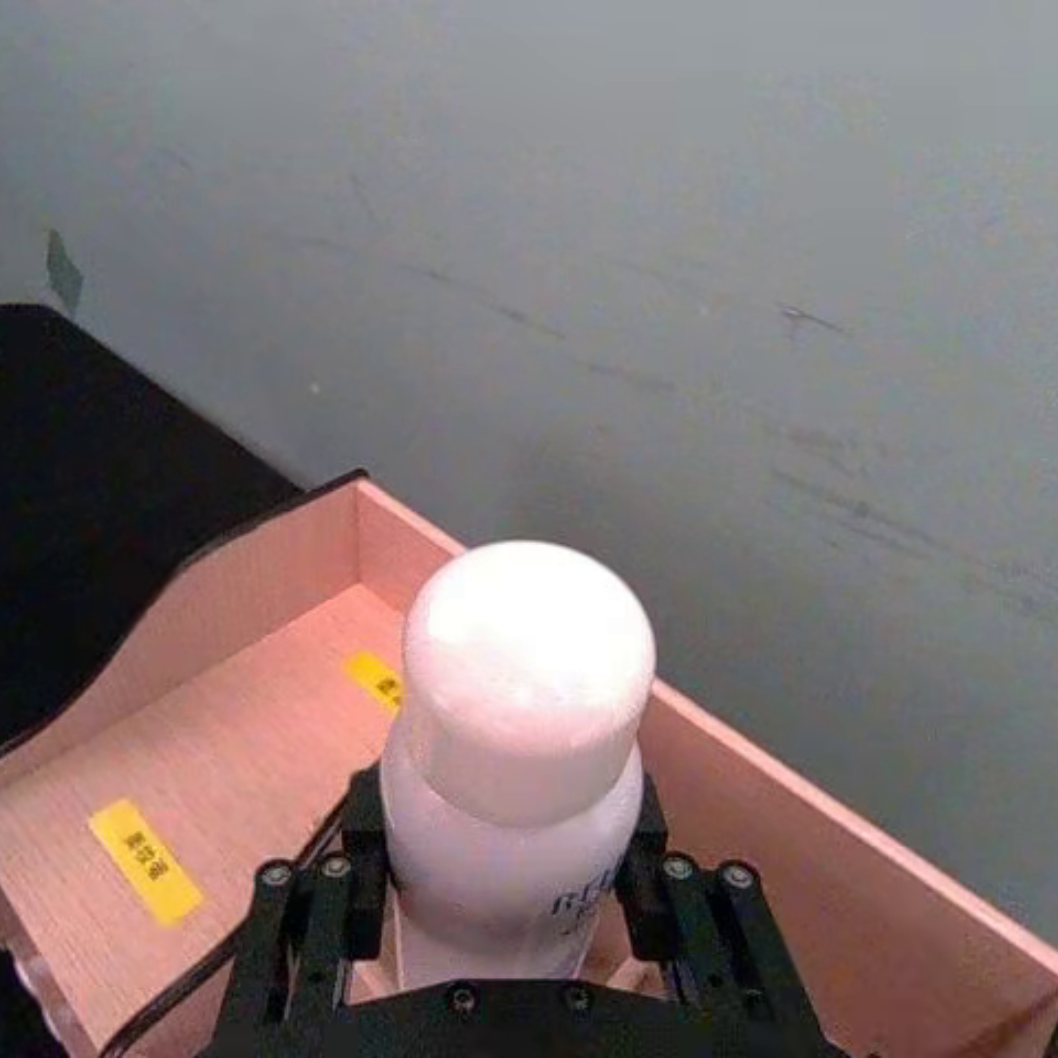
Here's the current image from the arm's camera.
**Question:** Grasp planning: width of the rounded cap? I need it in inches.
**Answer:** 1.2 inches

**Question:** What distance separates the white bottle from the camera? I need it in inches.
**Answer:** 4.2 inches

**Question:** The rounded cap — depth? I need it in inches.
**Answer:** 4.3 inches

